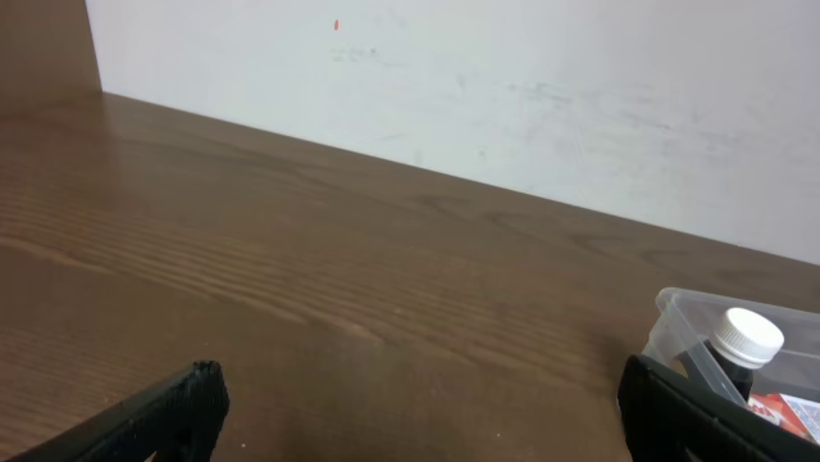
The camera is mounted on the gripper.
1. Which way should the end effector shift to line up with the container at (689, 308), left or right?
right
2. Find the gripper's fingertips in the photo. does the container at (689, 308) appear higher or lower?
higher
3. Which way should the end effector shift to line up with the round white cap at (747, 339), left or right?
right
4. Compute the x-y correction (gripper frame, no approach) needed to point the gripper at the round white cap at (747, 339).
right 18.8 cm and down 8.3 cm
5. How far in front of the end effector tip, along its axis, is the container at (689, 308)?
15.5 cm
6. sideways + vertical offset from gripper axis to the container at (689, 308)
right 18.5 cm and down 9.5 cm
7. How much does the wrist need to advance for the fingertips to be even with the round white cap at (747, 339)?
11.0 cm
